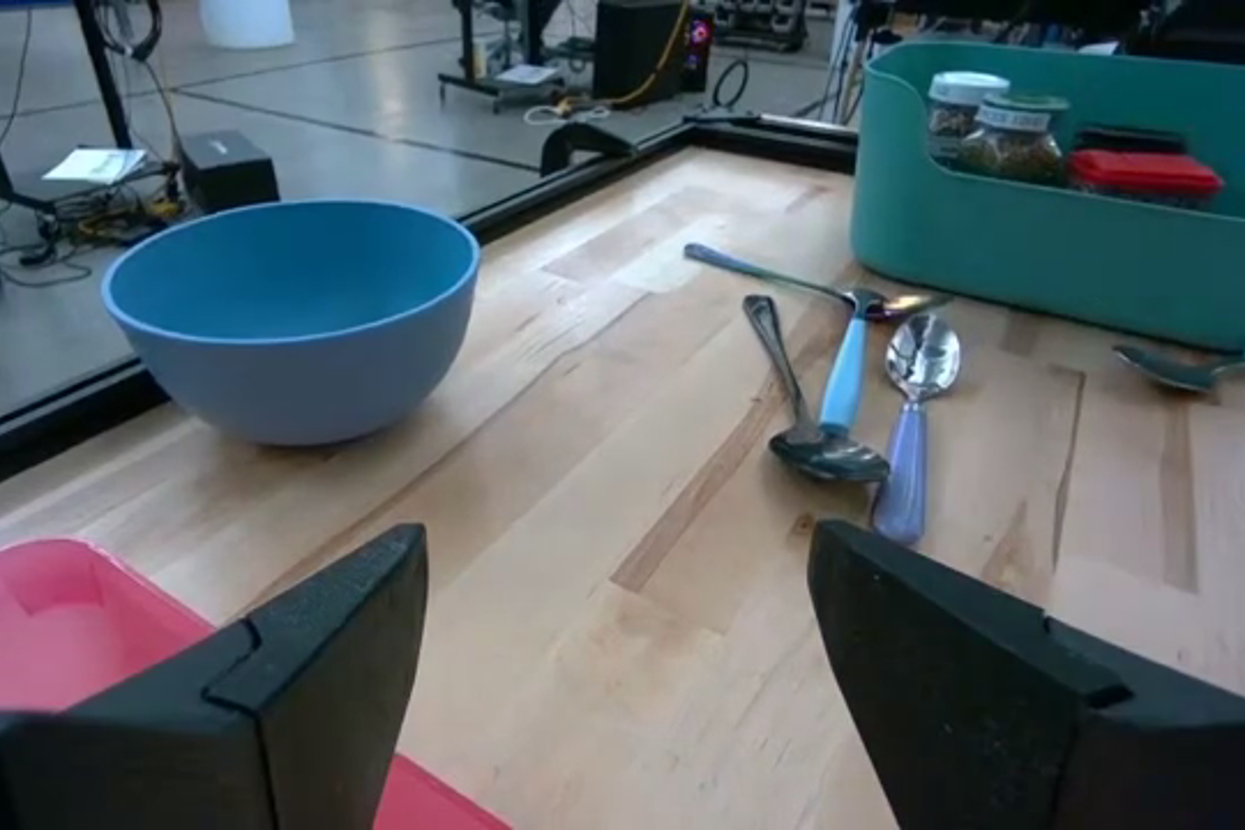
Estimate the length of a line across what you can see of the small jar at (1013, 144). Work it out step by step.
Physical size ≈ 4.7 cm
Edge pixels: (1011, 177), (1017, 95)
Apparent size = √((1017 - 1011)² + (177 - 95)²) = 82 px
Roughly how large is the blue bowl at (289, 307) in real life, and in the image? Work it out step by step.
Physical size ≈ 12.6 cm
Edge pixels: (118, 322), (466, 322)
Apparent size = 466 - 118 = 348 px
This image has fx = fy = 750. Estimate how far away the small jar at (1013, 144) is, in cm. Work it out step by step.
Depth = focal length · physical size / apparent size = 750 · 4.7 / 82 = 43.0 cm
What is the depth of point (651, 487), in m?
0.303
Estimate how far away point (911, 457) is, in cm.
31.1
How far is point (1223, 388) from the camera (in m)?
0.371
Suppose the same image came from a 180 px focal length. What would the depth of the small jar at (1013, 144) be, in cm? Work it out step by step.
Depth = focal length · physical size / apparent size = 180 · 4.7 / 82 = 10.3 cm
